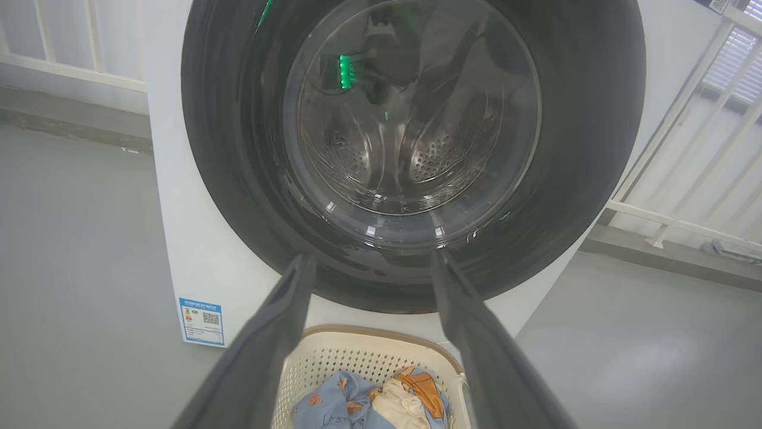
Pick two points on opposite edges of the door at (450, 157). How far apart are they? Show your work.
Real size ≈ 45.9 cm
Edge pixels: (194, 157), (628, 157)
Apparent size = 628 - 194 = 434 px
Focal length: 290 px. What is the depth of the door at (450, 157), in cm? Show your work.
Depth = focal length * real size / apparent size = 290 * 45.9 / 434 = 30.7 cm
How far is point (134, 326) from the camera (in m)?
0.523
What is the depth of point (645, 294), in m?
1.054
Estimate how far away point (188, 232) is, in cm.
38.9
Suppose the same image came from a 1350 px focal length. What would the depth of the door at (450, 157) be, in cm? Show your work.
Depth = focal length * real size / apparent size = 1350 * 45.9 / 434 = 142.8 cm
